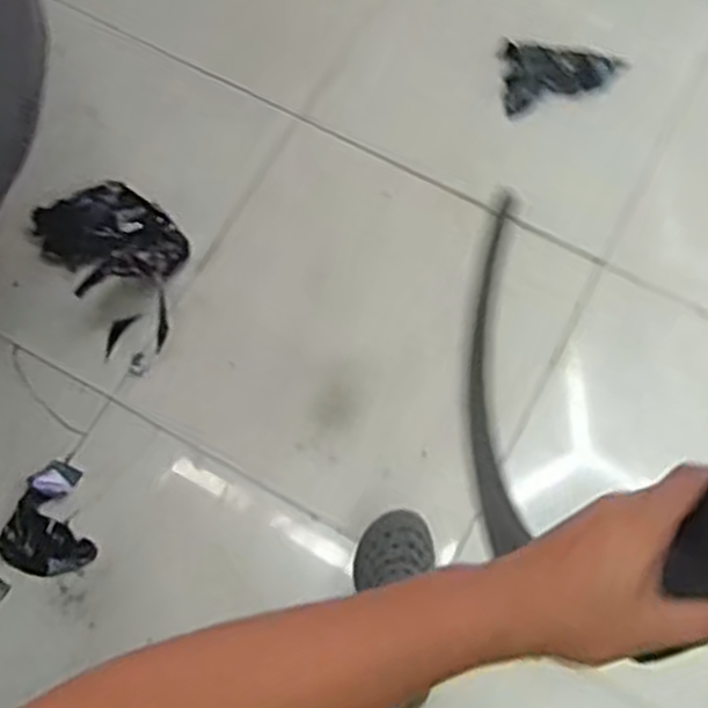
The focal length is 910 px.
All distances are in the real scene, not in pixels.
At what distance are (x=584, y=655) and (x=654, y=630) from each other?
0.121 ft

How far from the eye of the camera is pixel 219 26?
1692mm

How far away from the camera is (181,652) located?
0.43m

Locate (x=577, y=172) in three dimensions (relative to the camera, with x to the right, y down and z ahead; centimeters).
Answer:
(38.8, -31.6, 154.0)

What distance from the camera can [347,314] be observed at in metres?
1.50

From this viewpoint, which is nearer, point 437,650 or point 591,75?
point 437,650

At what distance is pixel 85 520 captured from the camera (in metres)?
1.45

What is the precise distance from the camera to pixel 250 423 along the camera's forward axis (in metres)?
1.48

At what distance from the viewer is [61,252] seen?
1.55 metres

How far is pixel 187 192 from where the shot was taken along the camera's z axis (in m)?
1.65

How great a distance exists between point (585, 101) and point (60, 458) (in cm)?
108.7

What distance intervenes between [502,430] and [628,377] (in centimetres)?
35.1

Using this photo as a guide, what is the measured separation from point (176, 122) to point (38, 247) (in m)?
0.34

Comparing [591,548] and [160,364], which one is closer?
[591,548]

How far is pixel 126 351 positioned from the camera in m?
1.52

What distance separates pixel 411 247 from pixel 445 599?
1101 mm

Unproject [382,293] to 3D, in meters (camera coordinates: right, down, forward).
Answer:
(0.049, -0.102, 1.500)

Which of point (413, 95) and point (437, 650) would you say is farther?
point (413, 95)

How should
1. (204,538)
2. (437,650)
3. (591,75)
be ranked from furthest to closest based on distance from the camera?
1. (591,75)
2. (204,538)
3. (437,650)

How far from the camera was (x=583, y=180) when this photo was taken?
60.46 inches

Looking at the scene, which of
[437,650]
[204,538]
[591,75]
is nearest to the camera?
[437,650]

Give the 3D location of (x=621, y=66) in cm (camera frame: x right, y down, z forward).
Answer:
(49.1, -52.7, 161.1)

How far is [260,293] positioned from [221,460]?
28.2 centimetres
